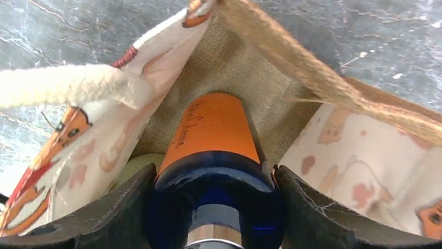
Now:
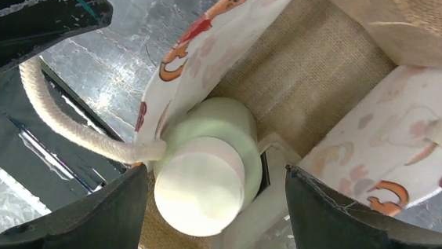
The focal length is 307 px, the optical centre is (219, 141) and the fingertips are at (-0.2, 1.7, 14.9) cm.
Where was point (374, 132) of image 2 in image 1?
[318, 184]
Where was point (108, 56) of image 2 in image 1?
[1, 132]
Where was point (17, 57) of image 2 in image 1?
out of view
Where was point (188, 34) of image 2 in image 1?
[25, 184]
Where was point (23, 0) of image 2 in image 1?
out of view
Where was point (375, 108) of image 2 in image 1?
[316, 150]
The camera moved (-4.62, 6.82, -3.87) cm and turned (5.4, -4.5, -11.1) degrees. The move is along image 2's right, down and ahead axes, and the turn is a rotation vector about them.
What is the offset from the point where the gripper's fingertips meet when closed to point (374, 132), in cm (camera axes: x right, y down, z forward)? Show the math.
Same point in image 1: (318, 184)
Lens distortion: small
With the camera's turn undone = (318, 184) rotated by (-5.4, 4.5, 11.1) degrees = (334, 237)
Disparity in y = 237 - 132 = 105 px
Pixels from centre = 237 - 141 = 96 px
Depth = (focal length * move down - pixels from centre * move ahead) / disparity = (307 * 6.82 - 96 * (-3.87)) / 105 = (2093.74 - (-371.52)) / 105 = 2465.26 / 105 = 23.5 cm
Right of the camera ~ 12.1 cm
Down from the camera ~ -0.7 cm
Offset = (right, down, depth) - fingertips = (12.1, -0.7, 23.5) - (-0.2, 1.7, 14.9) = (12.3, -2.4, 8.6) cm
Between the fingers? no
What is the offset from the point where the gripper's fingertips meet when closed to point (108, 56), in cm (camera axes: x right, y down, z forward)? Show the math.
Same point in image 1: (1, 132)
Lens distortion: small
With the camera's turn undone = (1, 132) rotated by (-5.4, 4.5, 11.1) degrees = (39, 123)
Disparity in x = 39 - 108 = -69 px
Pixels from centre = 39 - 219 = -180 px
Depth = (focal length * move right - pixels from centre * move ahead) / disparity = (307 * (-4.62) - (-180) * (-3.87)) / (-69) = (-1418.34 - 696.6) / (-69) = -2114.94 / (-69) = 30.7 cm
Right of the camera = (x - centre x) * depth / focal length = (108 - 219) * 30.7 / 307 = -11.1 cm
Down from the camera = (y - centre y) * depth / focal length = (56 - 141) * 30.7 / 307 = -8.5 cm
Offset = (right, down, depth) - fingertips = (-11.1, -8.5, 30.7) - (-0.2, 1.7, 14.9) = (-10.9, -10.2, 15.8) cm
Between the fingers? no
